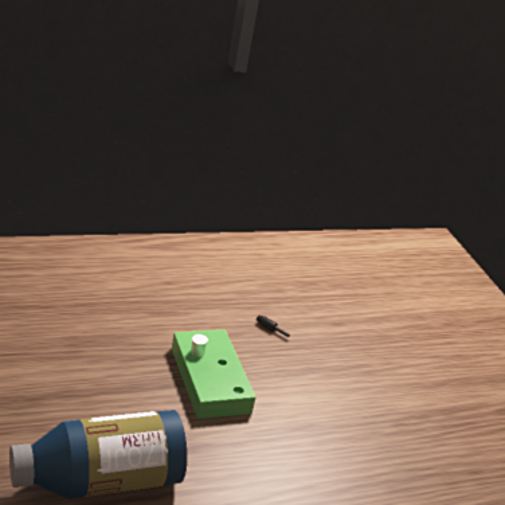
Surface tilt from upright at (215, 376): 90 degrees
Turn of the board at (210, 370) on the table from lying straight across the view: 73 degrees
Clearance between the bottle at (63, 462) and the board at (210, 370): 4.8cm
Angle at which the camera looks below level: 31 degrees
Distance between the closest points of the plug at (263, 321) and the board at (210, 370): 5.2cm
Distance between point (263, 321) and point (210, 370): 11.2cm
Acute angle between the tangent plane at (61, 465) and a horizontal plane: 59 degrees
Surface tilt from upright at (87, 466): 32 degrees
